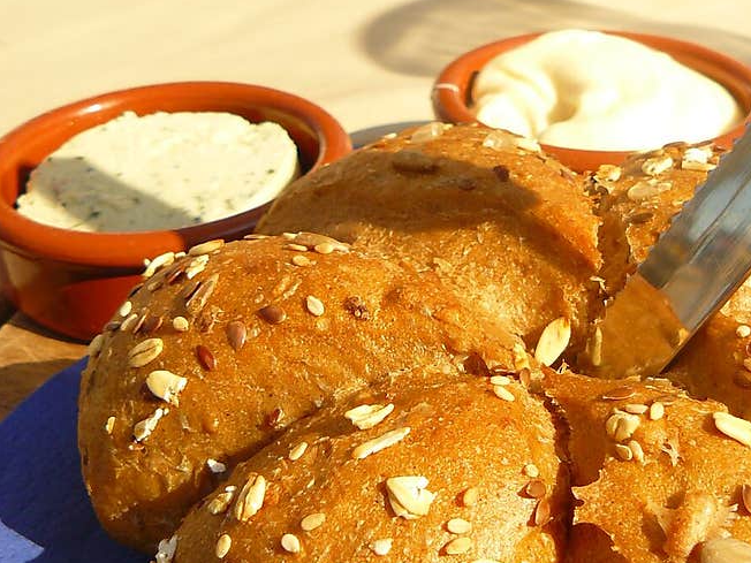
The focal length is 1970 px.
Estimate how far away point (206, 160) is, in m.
0.512
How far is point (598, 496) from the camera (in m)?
0.359
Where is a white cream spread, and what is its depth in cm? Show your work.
Position in the image: (158, 173)
Edge pixels: (19, 198), (296, 152)
Apparent size = sqrt((296 - 19)^2 + (198 - 152)^2) = 281 px
Actual size: about 7.2 cm
Distance from the camera = focal length * actual size / apparent size = 1970 * 7.2 / 281 = 50.5 cm
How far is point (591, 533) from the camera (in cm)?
36.3
